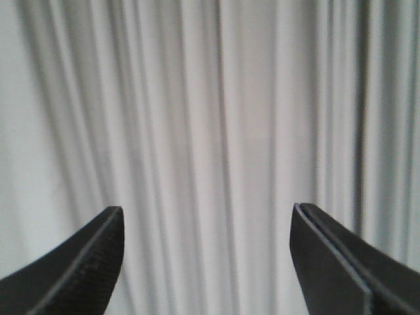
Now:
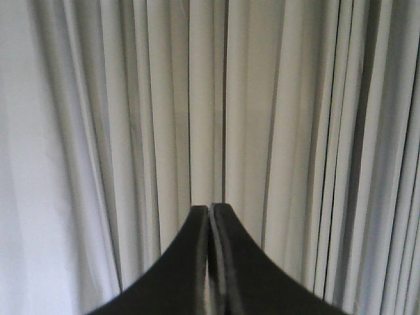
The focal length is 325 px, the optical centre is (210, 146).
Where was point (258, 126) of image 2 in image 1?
[258, 153]
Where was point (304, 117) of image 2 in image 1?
[303, 143]
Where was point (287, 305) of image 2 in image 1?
on the gripper
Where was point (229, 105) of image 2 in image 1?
[228, 135]
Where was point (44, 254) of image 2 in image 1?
hidden
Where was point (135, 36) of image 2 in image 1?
[133, 72]
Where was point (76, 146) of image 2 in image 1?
[78, 181]
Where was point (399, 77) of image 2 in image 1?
[396, 101]
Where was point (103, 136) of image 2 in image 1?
[104, 170]
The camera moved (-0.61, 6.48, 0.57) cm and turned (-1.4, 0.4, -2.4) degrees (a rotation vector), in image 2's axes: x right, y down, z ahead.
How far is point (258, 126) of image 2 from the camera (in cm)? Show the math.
Match in image 1: (258, 153)
Lens distortion: small
Without the rotation = (258, 153) rotated by (1.4, -0.4, 2.4) degrees = (256, 147)
Parallax in y = 147 - 126 = 21 px
Pixels from centre = 147 - 146 = 1 px
Depth = (focal length · move down - pixels from centre · move ahead) / parallax = (325 · 6.48 - 1 · 0.57) / 21 = (2106 - 0.57) / 21 = 2105.43 / 21 = 100.3 cm
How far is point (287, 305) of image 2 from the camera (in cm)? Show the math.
Match in image 1: it moves with the camera, so can't triangulate
Estimated depth ≈ 6.1 cm
